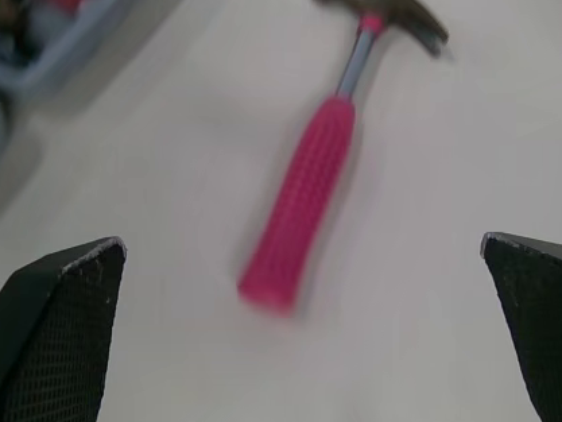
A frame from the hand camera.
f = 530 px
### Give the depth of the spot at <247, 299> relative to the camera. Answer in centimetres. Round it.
21

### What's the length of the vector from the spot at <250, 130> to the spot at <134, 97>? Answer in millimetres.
55

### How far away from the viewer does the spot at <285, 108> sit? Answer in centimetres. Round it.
25

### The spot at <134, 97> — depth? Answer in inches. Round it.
9

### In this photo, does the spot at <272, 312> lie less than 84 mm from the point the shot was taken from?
No.

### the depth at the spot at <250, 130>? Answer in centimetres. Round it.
24

